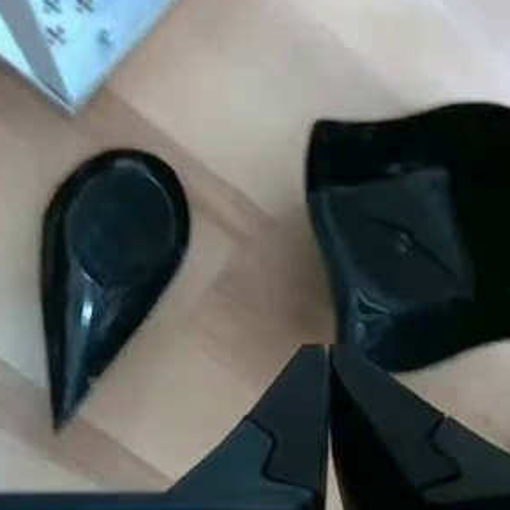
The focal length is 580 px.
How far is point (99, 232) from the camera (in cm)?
19.5
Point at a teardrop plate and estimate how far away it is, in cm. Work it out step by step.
Position in the image: (113, 244)
Opposite edges: (40, 249), (143, 318)
Size in pixels = √((143 - 40)² + (318 - 249)²) = 124 px
Physical size ≈ 4.2 cm
Depth = focal length × physical size / size in pixels = 580 × 4.2 / 124 = 19.6 cm
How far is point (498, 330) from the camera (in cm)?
21.4
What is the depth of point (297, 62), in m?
0.23
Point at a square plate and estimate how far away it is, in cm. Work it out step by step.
Position in the image: (431, 237)
Opposite edges: (409, 115), (458, 354)
Size in pixels = √((458 - 409)² + (354 - 115)²) = 244 px
Physical size ≈ 8.8 cm
Depth = focal length × physical size / size in pixels = 580 × 8.8 / 244 = 20.9 cm
